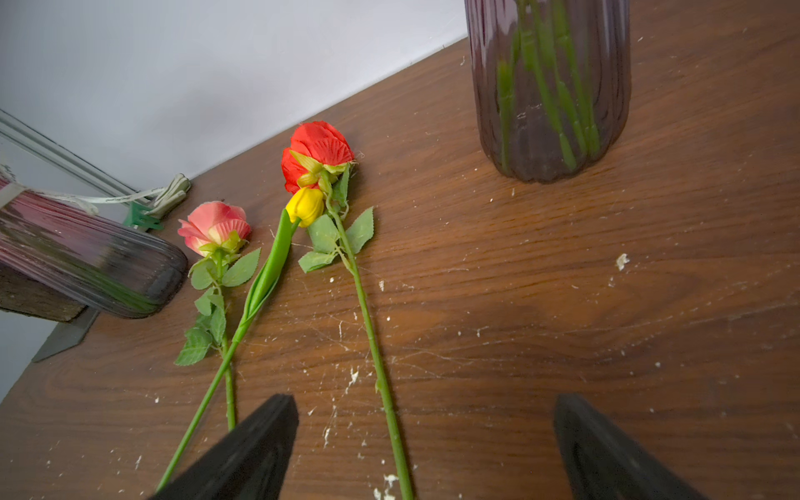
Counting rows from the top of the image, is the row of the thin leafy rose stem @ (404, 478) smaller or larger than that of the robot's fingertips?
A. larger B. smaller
A
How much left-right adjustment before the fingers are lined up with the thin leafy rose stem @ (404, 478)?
3 millimetres left.
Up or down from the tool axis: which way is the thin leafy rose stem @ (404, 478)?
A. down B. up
A
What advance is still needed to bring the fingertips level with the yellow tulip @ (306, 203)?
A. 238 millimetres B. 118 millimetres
A
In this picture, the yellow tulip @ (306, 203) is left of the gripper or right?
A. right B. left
B
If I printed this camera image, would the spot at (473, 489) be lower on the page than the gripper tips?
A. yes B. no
A
